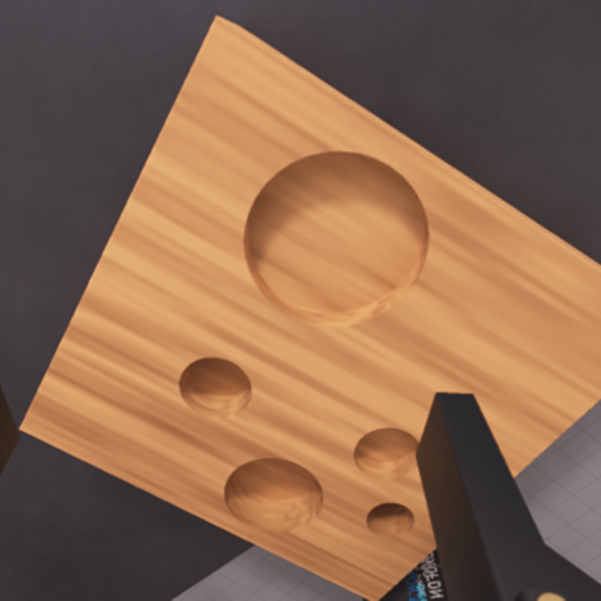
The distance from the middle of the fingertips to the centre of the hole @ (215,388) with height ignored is 2.7 centimetres.
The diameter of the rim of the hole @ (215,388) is 2.2 centimetres.
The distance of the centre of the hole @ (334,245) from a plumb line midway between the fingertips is 3.2 centimetres.
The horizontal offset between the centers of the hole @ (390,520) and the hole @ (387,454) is 2.8 centimetres.
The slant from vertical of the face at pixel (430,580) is 0 degrees.
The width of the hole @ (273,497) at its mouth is 3.3 centimetres.
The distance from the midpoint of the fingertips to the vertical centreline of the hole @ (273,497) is 6.7 centimetres.
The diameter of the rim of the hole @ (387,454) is 2.1 centimetres.
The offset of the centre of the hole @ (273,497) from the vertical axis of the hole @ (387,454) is 4.1 centimetres.
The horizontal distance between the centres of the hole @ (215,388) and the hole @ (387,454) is 5.7 centimetres.
